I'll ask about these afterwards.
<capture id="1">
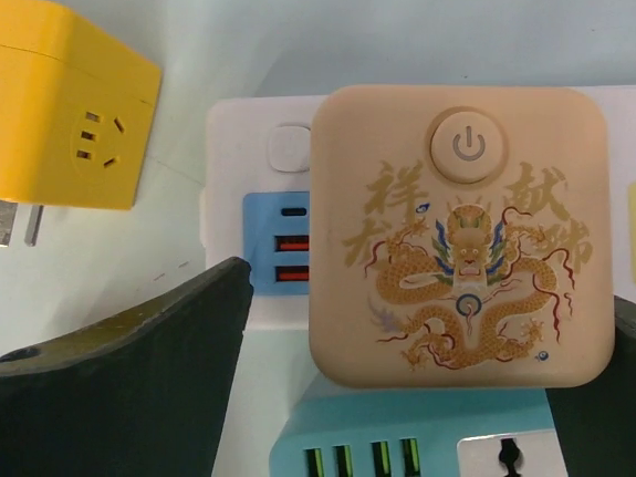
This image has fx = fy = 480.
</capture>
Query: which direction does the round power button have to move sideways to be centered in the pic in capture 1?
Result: Left.
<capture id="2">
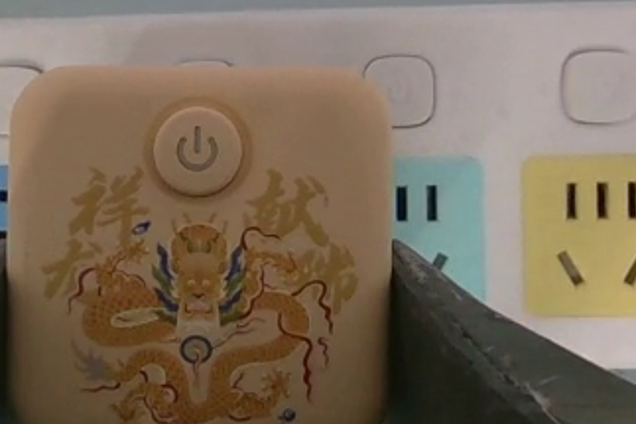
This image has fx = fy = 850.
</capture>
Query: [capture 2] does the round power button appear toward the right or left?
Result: Left.
